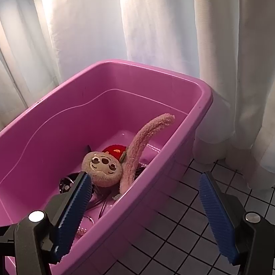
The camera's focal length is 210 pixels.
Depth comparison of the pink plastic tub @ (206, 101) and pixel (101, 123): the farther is pixel (101, 123).
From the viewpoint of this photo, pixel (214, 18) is 20.8 centimetres away.
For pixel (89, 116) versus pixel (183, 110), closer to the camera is pixel (183, 110).
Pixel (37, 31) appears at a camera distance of 53.0 centimetres.
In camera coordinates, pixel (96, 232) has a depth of 16.8 centimetres.
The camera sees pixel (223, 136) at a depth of 35.2 centimetres.
